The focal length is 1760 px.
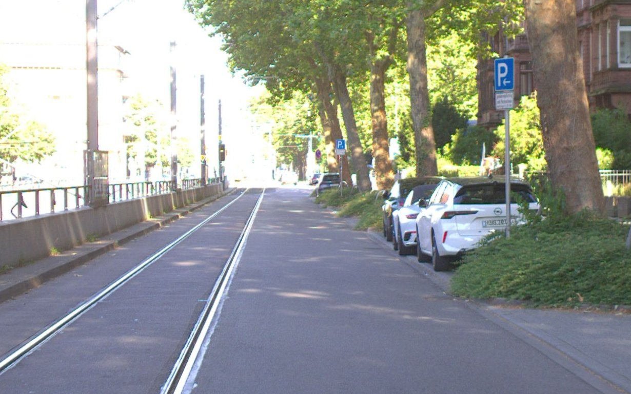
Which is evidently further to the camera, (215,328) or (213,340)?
(215,328)

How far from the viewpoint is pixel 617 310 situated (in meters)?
18.3

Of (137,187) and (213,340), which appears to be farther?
(137,187)

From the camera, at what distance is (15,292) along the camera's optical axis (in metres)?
20.5

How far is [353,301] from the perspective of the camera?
20373 millimetres

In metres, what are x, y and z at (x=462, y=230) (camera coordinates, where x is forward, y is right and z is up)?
(26.17, 2.19, -0.50)

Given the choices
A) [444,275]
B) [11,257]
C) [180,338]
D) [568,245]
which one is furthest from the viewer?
[444,275]

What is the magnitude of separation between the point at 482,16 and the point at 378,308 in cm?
3967

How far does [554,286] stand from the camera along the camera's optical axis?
1952cm

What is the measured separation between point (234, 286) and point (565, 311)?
18.3 feet

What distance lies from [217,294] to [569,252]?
166 inches

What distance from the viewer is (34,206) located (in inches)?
1060

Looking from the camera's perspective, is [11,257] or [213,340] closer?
[213,340]

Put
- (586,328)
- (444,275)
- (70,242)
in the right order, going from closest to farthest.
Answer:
(586,328), (444,275), (70,242)

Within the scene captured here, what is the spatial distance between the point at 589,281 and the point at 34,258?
9.57 m

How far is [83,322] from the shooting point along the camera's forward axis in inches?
689

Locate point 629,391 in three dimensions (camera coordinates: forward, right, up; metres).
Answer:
(12.31, 2.19, -1.35)

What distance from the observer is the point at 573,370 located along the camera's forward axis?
44.4ft

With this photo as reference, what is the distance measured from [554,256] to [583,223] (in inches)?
126

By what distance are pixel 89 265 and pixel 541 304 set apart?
10071mm

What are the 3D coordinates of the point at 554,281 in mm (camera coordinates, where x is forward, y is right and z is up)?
(19727, 2677, -938)

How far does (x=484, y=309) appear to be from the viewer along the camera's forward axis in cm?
1948

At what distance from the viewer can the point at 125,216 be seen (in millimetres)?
39878
